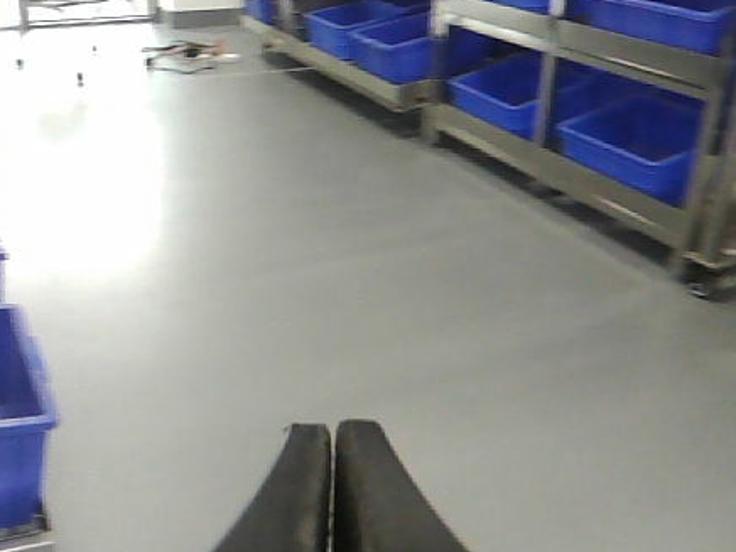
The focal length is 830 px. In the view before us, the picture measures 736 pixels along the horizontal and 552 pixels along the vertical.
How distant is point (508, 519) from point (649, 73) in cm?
143.6

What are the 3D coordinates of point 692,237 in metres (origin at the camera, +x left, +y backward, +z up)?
(-0.870, -2.296, 0.104)

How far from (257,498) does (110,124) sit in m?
3.664

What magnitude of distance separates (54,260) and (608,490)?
1.622 meters

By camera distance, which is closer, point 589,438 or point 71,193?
point 589,438

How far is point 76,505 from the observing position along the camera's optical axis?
4.857 ft

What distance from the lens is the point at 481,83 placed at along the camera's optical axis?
3.201 m

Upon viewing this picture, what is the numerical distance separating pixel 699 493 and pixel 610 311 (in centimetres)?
69.2

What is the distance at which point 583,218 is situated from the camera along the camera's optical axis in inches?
107.47

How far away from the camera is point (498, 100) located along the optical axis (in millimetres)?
3142

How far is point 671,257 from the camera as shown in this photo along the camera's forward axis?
2.487 m

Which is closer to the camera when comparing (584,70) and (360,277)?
(360,277)

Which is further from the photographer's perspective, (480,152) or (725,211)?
(480,152)

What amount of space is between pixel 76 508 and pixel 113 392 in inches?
14.12

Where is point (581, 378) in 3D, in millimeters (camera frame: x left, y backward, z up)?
(-475, -1891, -230)

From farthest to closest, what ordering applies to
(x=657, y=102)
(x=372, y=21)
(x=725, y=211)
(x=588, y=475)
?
(x=372, y=21) > (x=657, y=102) > (x=725, y=211) > (x=588, y=475)

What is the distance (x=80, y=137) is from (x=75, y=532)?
7.491 feet

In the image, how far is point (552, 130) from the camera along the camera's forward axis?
110.89 inches

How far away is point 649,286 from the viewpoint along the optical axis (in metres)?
2.318

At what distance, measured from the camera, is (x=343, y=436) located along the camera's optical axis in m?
0.113

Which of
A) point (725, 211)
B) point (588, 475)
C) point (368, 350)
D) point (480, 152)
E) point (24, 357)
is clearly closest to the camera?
point (24, 357)

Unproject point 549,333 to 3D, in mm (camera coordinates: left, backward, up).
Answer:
(-443, -2071, -141)

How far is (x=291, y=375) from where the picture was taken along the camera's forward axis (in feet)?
6.128
